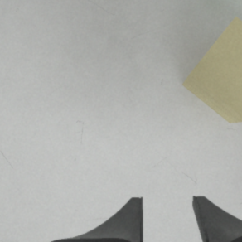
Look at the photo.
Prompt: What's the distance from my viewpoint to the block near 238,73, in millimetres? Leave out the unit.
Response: 120

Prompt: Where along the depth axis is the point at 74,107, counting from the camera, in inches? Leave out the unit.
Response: 6.1

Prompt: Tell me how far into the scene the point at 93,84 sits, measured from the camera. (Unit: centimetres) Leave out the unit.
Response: 15.5

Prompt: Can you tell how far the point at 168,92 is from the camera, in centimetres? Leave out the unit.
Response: 15.0

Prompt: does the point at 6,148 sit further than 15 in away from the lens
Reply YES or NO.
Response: NO

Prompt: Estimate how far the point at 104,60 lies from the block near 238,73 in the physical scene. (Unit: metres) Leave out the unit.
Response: 0.070

